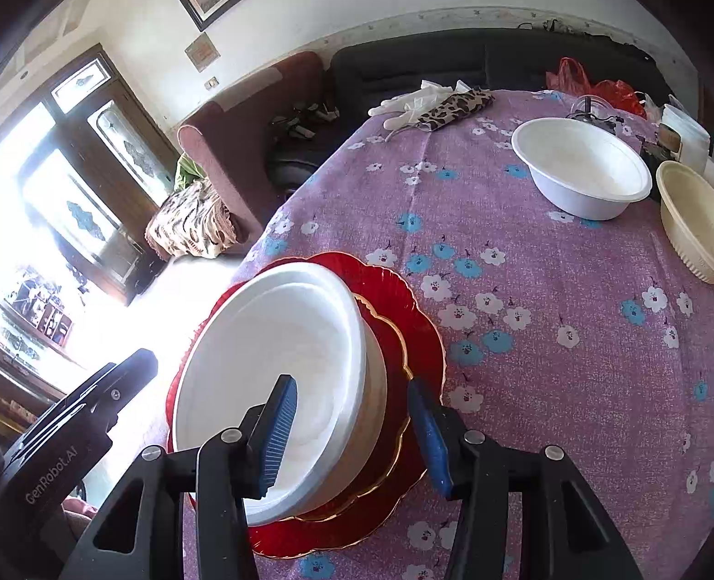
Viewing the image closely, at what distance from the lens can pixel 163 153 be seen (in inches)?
90.99

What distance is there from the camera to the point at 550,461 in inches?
2.25

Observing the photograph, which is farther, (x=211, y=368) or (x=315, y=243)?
(x=315, y=243)

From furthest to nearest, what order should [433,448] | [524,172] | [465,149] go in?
[465,149] > [524,172] > [433,448]

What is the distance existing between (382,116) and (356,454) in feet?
1.70

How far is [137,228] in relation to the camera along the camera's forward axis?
223.6 cm

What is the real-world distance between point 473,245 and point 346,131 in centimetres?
125.6

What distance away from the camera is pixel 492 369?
162 mm

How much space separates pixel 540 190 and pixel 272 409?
285 mm

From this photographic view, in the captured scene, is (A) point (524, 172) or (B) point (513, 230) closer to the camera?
(B) point (513, 230)

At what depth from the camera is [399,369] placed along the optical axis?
0.515 feet

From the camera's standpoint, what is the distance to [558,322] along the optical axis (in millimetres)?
161

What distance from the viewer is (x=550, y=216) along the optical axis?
0.21 meters

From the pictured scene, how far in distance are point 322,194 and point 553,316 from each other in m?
0.28

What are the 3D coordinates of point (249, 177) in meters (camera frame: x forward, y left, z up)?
(1.175, 0.493, 0.532)

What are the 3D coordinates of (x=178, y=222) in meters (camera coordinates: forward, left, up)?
(1.650, 1.239, 0.495)

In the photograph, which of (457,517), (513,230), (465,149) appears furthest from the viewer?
(465,149)

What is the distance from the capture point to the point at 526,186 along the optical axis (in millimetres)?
245

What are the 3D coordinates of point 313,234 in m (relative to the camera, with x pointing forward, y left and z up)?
(0.295, 0.046, 0.060)

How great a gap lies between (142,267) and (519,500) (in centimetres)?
314.3

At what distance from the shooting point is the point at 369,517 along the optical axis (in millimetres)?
100

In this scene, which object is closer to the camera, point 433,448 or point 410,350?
point 433,448

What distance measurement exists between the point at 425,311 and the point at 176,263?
8.432 ft
